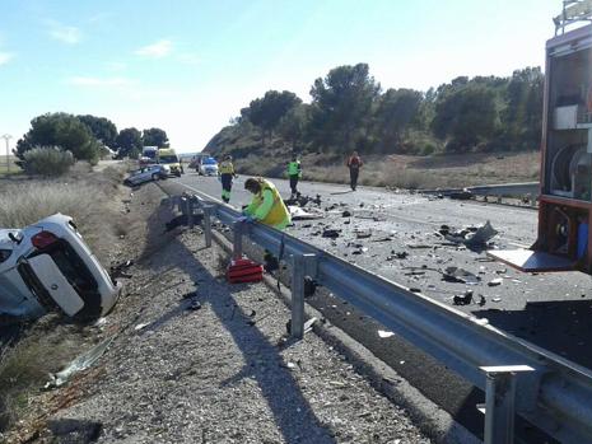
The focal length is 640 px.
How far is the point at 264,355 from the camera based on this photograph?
17.3 ft

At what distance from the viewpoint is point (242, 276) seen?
7.95 metres

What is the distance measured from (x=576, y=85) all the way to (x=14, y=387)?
694 cm

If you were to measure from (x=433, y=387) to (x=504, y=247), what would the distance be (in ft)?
23.1

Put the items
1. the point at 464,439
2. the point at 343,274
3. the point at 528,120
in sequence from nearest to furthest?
the point at 464,439
the point at 343,274
the point at 528,120

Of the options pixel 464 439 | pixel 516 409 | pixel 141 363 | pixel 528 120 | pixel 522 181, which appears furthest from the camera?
pixel 528 120

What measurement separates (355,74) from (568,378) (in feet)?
216

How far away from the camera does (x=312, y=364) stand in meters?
4.99

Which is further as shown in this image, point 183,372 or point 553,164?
point 553,164

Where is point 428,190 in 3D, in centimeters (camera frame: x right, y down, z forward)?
(546, -131, 2649)

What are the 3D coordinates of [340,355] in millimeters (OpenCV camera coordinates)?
(360, 1080, 5183)

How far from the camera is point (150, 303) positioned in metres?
8.34

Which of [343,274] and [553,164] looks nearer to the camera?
[343,274]

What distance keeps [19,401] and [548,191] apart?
20.3 ft

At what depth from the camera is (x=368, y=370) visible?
4814 mm

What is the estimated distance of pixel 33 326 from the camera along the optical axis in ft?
26.6

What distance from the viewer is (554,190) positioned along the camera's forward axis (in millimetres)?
7586

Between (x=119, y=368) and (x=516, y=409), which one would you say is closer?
(x=516, y=409)

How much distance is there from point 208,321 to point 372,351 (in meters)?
1.95

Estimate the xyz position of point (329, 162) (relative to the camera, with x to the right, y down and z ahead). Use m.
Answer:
(3.22, -5.83, 62.44)

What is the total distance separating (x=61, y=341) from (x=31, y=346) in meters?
0.42

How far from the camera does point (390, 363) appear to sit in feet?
16.6

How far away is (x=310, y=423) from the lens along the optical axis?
398cm
